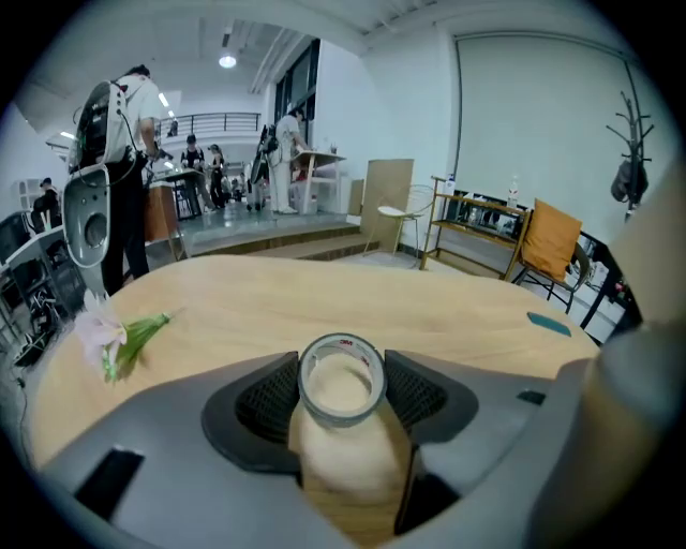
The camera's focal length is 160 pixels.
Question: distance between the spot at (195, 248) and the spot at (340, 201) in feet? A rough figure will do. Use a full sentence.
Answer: The spot at (195, 248) and the spot at (340, 201) sit about 6 ft from each other.

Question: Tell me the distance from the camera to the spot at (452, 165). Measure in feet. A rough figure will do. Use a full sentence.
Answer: The distance from the camera to the spot at (452, 165) is 4 ft.

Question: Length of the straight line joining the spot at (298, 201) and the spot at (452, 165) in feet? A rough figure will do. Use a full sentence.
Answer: The direct distance between the spot at (298, 201) and the spot at (452, 165) works out to 6 ft.

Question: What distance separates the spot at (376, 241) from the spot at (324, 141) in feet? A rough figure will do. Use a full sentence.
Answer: Measured in 3D, the distance from the spot at (376, 241) to the spot at (324, 141) is 7 ft.

